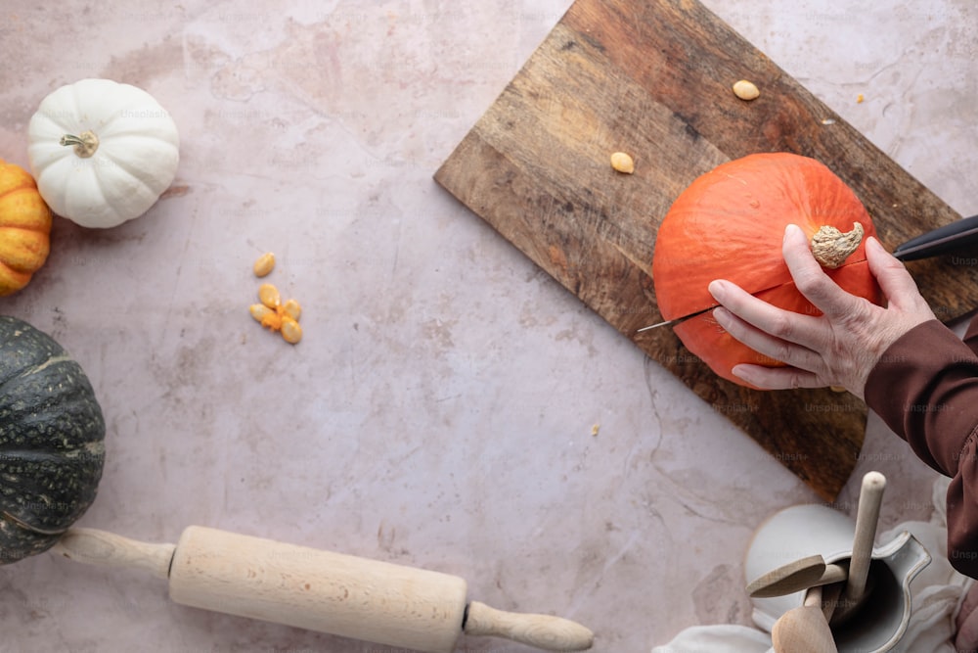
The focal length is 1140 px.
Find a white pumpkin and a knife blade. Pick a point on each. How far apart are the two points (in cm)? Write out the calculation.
White pumpkin: at (102, 152), depth ≈ 86.1 cm
Knife blade: at (678, 319), depth ≈ 84.0 cm
Offset across the image ≈ 45.0 cm
Depth offset = 86.1 - 84.0 = 2.1 cm
Distance = √(offset across the image² + depth offset²) = √(45.0² + 2.1²) = 45.0 cm
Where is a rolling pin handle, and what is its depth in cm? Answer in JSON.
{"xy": [114, 551], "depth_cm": 86.9}
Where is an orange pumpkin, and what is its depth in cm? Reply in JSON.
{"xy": [752, 245], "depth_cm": 78.1}
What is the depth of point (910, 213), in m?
0.912
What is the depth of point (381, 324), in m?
0.927
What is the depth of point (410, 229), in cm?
92.8
